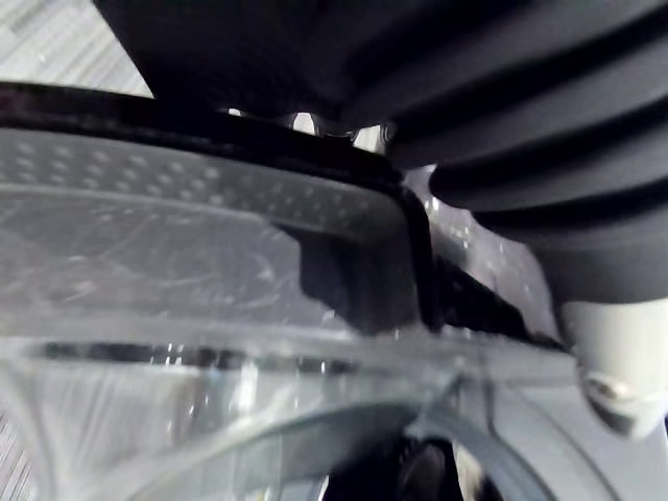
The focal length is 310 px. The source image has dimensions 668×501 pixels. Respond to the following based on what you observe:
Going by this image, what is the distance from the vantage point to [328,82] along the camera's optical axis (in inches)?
2.62

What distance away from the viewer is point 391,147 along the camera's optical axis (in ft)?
0.22

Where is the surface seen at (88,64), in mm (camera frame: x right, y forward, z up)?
(-456, 564, 353)

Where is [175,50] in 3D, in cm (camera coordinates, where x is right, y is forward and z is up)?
(-4.2, 7.9, 5.3)

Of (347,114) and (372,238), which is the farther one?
(372,238)

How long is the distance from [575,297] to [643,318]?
0.02 meters

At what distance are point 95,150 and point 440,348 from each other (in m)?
0.15

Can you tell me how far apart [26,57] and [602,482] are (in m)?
0.82

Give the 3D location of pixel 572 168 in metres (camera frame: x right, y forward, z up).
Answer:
(0.039, 0.054, 0.016)

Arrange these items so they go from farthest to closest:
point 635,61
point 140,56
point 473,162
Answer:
point 140,56, point 473,162, point 635,61

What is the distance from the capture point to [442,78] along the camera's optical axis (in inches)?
2.01

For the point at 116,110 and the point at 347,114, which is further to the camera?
the point at 116,110

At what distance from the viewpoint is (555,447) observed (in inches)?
4.59

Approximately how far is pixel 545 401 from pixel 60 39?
0.83 metres

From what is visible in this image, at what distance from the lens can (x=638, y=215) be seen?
5.6cm

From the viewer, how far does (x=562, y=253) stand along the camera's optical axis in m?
0.11

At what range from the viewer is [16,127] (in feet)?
0.34

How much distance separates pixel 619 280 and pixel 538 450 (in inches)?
2.69

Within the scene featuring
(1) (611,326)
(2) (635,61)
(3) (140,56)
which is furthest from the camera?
(1) (611,326)

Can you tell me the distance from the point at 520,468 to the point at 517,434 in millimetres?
12

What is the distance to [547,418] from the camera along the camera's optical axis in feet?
0.40

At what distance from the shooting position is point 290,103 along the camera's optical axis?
79 millimetres

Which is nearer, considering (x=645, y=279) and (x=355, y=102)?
(x=355, y=102)
